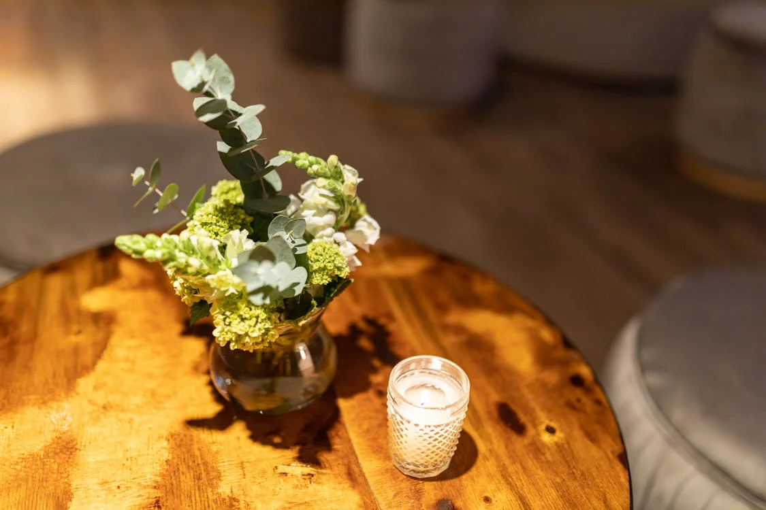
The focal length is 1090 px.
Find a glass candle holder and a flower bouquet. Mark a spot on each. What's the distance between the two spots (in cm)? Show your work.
Glass candle holder: at (426, 413), depth ≈ 80.0 cm
Flower bouquet: at (259, 252), depth ≈ 73.5 cm
Gap in the image plane ≈ 16.5 cm
Depth gap = 80.0 - 73.5 = 6.5 cm
Straight-line distance = sqrt(gap in the image plane^2 + depth gap^2) = sqrt(16.5^2 + 6.5^2) = 17.7 cm
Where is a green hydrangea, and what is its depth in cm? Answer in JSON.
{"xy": [244, 324], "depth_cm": 75.5}
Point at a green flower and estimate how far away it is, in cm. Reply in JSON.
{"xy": [176, 251], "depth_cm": 73.9}
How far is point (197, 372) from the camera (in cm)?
90.6
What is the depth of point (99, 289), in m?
0.99
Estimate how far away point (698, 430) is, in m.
0.99
